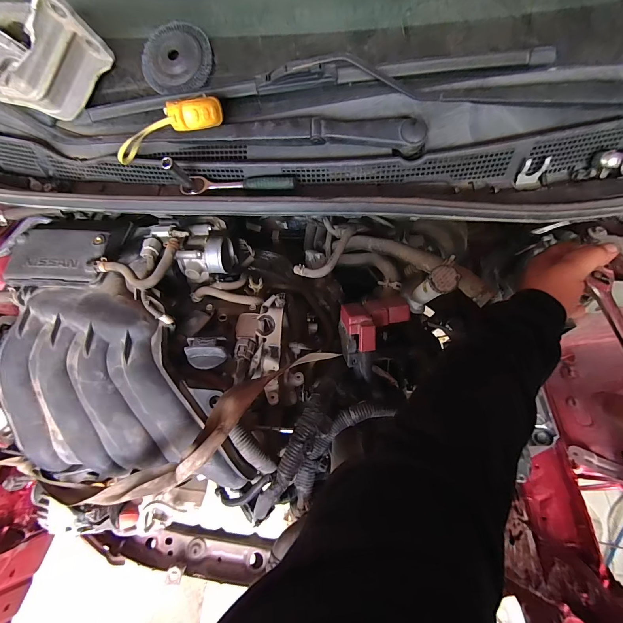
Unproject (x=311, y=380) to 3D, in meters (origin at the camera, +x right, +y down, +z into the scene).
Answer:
(0.000, 0.114, 0.525)

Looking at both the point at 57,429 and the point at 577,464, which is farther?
the point at 577,464

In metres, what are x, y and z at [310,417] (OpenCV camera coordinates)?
(-0.001, 0.146, 0.436)

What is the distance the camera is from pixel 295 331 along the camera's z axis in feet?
1.746

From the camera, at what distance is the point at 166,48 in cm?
42.6

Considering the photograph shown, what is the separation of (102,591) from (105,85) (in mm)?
1598

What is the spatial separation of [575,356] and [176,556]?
38.31 inches

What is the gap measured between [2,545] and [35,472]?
23.2 centimetres

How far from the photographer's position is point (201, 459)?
31.1 cm

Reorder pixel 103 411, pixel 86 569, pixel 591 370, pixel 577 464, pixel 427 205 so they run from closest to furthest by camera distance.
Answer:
pixel 427 205 → pixel 103 411 → pixel 577 464 → pixel 591 370 → pixel 86 569

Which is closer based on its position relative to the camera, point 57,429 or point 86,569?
point 57,429

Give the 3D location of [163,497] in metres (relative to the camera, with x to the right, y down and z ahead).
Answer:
(-0.329, 0.413, 0.701)

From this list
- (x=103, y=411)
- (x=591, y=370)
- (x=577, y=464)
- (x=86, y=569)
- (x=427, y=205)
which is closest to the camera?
(x=427, y=205)

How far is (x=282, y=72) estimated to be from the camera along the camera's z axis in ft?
1.312

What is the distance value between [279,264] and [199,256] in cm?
21.1

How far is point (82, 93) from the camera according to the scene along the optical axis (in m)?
0.436

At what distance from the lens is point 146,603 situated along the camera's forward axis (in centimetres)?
124.2

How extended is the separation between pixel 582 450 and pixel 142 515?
827mm

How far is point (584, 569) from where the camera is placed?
0.420 metres

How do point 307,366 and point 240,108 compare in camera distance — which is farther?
point 307,366

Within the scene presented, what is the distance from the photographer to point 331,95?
0.421 metres

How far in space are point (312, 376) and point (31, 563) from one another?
25.72 inches

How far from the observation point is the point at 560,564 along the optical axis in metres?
0.453
